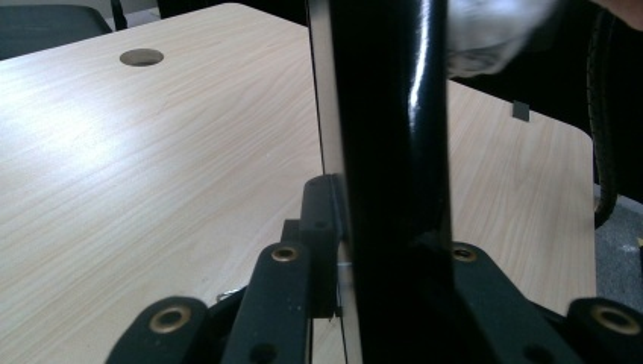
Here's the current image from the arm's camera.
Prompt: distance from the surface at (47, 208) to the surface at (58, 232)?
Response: Estimated: 2.7 cm.

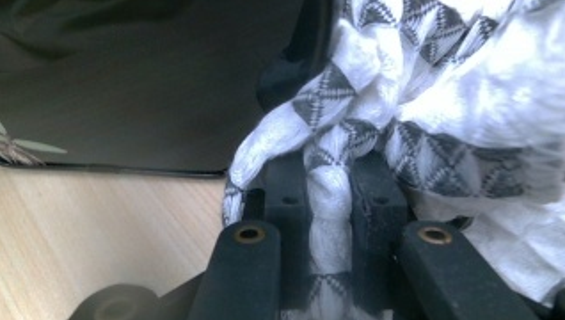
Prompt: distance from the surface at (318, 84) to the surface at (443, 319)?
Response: Estimated: 5.3 cm.

